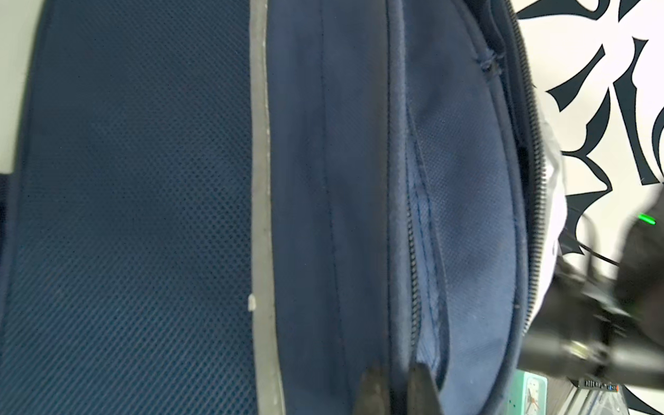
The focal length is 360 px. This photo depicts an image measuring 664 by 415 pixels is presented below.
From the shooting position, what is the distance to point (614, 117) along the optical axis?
0.497 m

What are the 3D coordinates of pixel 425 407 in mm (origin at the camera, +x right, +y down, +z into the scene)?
(21, 40, 76)

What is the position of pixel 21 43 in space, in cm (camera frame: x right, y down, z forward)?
(-13.7, -7.0, 18.4)

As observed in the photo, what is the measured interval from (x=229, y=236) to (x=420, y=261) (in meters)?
0.065

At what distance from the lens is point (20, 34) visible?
0.606ft

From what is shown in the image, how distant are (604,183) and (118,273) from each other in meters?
0.674

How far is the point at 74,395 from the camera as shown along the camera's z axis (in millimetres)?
140

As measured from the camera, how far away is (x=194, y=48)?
148 mm

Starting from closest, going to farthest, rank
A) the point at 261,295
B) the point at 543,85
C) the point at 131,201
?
the point at 261,295, the point at 131,201, the point at 543,85

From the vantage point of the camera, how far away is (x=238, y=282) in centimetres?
12.5

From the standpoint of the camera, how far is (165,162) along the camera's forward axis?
14.3 cm

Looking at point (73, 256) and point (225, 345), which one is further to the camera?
point (73, 256)

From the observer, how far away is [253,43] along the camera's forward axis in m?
0.132

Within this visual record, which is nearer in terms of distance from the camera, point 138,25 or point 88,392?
point 88,392

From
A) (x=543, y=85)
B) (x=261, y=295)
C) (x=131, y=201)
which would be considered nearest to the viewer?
(x=261, y=295)

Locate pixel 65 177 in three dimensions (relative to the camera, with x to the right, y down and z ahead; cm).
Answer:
(-10.3, -1.2, 16.1)

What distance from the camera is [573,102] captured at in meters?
0.539

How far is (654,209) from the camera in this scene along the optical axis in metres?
0.119

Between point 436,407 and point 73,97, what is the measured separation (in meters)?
0.178

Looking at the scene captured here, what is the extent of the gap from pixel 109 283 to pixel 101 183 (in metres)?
0.037

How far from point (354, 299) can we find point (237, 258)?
0.046 m

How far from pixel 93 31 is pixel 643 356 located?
29.6 centimetres

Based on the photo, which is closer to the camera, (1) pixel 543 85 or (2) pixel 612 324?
(2) pixel 612 324
